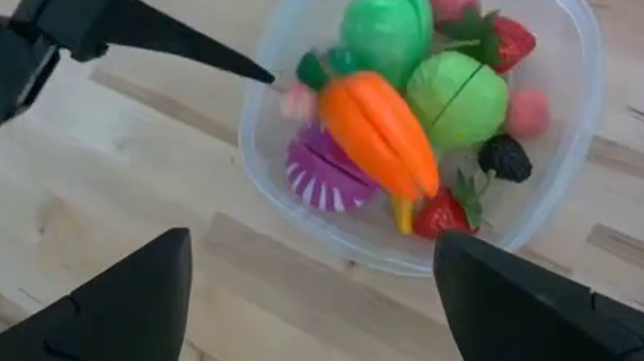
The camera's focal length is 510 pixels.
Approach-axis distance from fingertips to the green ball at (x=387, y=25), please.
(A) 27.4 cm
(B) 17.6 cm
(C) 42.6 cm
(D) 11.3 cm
B
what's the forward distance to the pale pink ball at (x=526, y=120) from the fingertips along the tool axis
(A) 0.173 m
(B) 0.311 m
A
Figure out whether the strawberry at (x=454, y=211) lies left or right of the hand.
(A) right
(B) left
A
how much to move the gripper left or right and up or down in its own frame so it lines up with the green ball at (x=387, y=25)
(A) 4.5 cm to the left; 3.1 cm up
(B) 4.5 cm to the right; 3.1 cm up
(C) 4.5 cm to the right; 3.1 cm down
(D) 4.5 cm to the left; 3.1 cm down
B
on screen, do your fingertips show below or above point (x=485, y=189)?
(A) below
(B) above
A
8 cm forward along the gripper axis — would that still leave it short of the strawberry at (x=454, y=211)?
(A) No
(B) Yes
B
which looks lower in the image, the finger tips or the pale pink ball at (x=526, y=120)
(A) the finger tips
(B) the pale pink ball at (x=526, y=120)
A
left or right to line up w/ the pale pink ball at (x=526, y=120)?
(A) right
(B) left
A
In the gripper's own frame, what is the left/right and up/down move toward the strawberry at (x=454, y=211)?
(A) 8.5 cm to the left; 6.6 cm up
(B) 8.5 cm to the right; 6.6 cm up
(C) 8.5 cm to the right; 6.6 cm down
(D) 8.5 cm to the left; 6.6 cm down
C
